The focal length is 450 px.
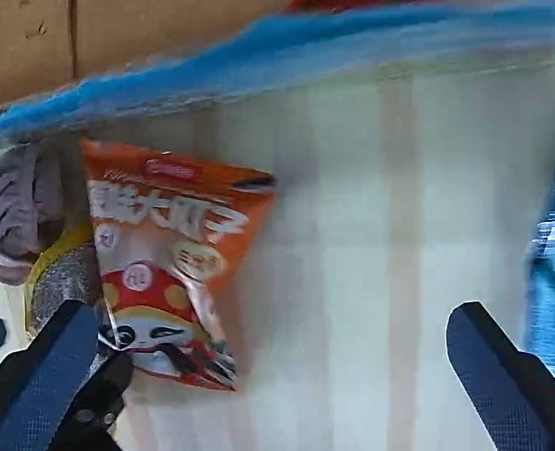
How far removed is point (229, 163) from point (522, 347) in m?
0.15

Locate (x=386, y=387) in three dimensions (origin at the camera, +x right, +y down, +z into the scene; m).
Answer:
(0.049, 0.073, 0.188)

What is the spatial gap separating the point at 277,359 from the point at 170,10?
16.0 centimetres

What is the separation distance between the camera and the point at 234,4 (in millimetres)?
159

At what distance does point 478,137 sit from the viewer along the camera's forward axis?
15.5 cm

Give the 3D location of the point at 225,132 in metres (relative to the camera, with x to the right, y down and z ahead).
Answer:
(-0.021, -0.038, 0.180)

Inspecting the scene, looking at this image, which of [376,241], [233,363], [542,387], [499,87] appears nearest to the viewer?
[542,387]

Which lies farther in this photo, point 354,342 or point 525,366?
point 354,342

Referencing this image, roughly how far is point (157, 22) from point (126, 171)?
0.07 m

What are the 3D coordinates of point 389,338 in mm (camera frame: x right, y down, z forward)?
(47, 49, 182)

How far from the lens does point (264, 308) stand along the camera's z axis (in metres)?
0.19

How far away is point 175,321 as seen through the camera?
0.18m

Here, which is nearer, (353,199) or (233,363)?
(353,199)

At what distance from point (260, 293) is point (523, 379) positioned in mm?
130

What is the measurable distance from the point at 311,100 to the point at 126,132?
86 millimetres

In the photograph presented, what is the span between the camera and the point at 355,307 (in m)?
0.18

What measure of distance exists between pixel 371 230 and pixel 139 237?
9.2 cm

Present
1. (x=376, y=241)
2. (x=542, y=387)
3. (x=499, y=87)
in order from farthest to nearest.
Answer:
(x=376, y=241) > (x=499, y=87) > (x=542, y=387)

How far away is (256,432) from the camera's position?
212mm

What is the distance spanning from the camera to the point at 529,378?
75 mm

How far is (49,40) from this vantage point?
0.18 meters

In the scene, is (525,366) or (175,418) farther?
(175,418)

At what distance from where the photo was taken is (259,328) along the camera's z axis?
0.20 metres
